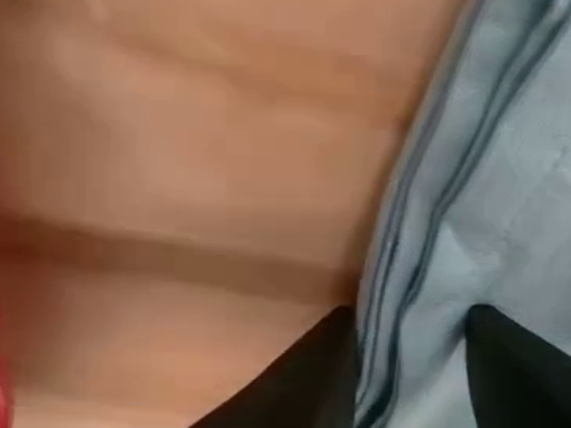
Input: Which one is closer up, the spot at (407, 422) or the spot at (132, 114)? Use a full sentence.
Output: Of the spot at (132, 114) and the spot at (407, 422), the one nearer the lens is the spot at (132, 114).
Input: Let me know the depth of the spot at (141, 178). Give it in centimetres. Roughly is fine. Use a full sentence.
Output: The spot at (141, 178) appears at a camera distance of 9 cm.
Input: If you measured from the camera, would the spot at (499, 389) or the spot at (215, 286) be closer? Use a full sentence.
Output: Depth-wise, of the spot at (499, 389) and the spot at (215, 286), the nearer is the spot at (499, 389).
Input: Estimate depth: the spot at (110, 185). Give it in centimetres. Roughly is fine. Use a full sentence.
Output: The spot at (110, 185) lies at roughly 9 cm from the camera.
